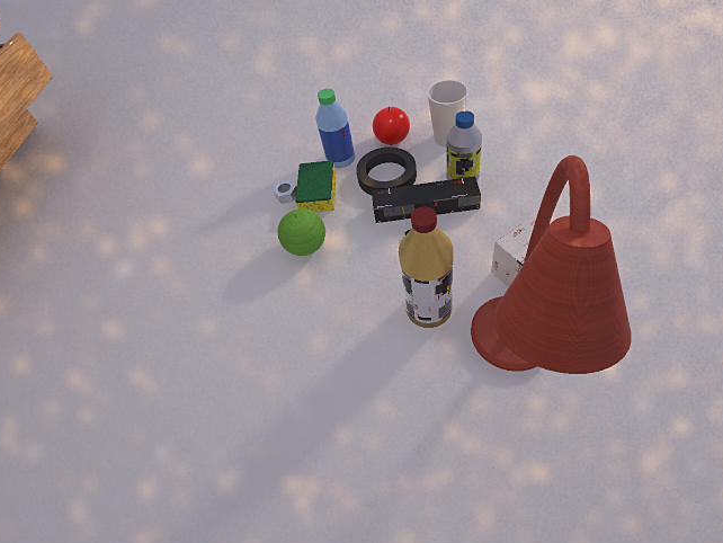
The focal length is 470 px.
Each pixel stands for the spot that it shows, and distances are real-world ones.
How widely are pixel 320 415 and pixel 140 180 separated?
2.128 feet

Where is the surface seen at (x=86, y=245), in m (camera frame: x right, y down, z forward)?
(-0.510, -0.050, 0.898)

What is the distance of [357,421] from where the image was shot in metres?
0.63

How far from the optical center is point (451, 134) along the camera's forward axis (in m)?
0.78

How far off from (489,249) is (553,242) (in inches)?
17.51

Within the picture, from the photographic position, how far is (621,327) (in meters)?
0.34

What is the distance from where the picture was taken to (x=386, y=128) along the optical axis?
2.925 feet

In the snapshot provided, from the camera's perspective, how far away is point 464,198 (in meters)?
0.79

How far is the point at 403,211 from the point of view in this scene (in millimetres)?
805

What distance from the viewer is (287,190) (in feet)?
2.97

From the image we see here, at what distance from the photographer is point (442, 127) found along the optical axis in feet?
2.87

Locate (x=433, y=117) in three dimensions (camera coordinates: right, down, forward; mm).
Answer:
(135, -287, 873)

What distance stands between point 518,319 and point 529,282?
31 mm

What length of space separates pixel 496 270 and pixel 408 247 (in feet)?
0.68

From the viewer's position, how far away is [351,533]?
1.818 ft

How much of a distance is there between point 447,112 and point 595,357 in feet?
2.02

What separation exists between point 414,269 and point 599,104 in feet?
2.08

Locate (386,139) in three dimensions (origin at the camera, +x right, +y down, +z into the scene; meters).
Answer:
(0.050, -0.255, 0.905)
